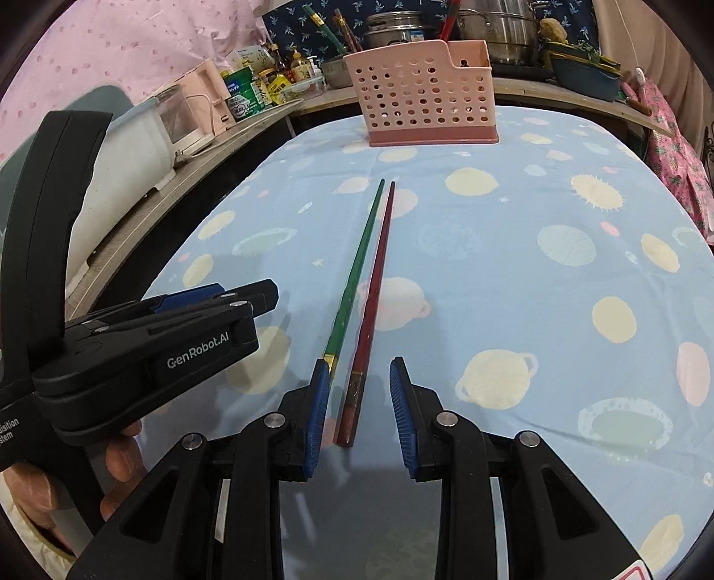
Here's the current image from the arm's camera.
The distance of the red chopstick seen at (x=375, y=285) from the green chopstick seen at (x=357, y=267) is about 1.0 inches.
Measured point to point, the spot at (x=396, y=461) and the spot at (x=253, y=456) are 3.0 inches apart.
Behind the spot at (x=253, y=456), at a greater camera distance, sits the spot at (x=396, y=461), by 2.0 inches.
